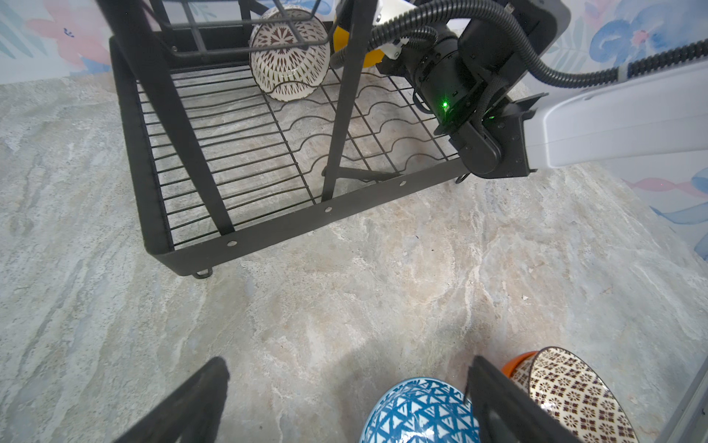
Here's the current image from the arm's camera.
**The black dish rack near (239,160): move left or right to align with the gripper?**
right

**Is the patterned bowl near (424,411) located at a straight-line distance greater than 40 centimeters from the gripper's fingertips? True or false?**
false

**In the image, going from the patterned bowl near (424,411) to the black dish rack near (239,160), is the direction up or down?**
up

